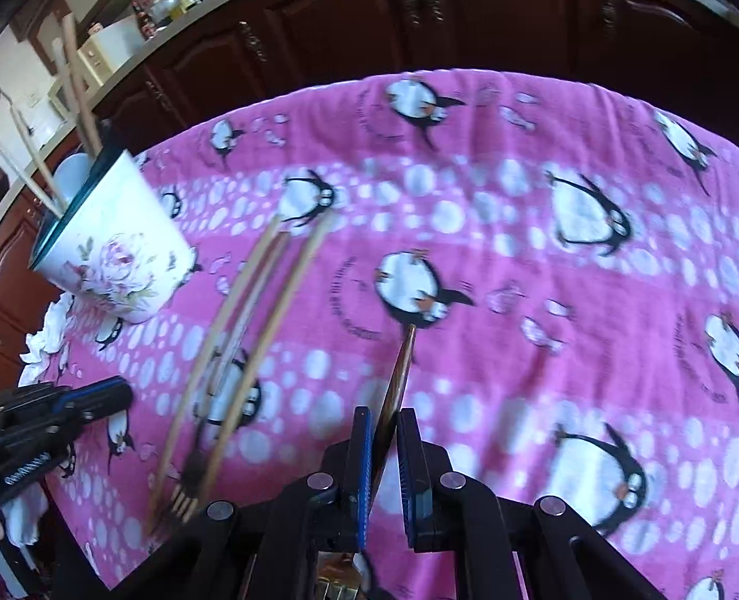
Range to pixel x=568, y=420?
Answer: Approximately 11 cm.
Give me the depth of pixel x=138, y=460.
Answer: Approximately 15 cm.
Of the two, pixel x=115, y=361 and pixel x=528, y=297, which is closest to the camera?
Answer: Pixel x=528, y=297.
